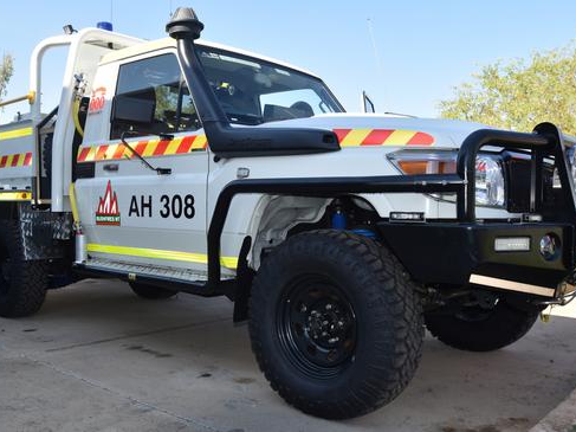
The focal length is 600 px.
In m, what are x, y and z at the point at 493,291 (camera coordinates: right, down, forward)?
(1.03, 0.38, 3.05)

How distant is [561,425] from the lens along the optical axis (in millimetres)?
2901

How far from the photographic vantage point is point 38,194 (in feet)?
16.4

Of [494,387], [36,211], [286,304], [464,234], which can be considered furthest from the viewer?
[36,211]

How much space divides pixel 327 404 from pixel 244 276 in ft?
3.06

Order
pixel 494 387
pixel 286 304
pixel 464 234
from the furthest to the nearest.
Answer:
pixel 494 387 > pixel 286 304 > pixel 464 234

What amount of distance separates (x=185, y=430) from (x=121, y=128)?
2.30 metres

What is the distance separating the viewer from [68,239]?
194 inches

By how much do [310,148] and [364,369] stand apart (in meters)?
1.12

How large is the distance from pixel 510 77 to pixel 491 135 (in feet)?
44.5

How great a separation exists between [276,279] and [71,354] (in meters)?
1.95

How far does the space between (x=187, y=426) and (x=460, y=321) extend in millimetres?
2372

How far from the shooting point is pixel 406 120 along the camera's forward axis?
3.17 meters

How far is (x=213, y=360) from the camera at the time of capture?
4182 millimetres

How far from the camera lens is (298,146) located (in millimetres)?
3091

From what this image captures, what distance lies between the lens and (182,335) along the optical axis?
193 inches

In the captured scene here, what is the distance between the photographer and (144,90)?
4168 mm

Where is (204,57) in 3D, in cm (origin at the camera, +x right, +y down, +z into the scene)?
(-55, -103, 387)

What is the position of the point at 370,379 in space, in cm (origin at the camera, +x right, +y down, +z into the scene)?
(38, 75, 275)

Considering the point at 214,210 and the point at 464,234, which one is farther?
the point at 214,210

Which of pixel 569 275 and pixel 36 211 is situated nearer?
pixel 569 275

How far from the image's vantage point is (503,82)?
1502 cm

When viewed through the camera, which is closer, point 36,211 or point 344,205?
point 344,205
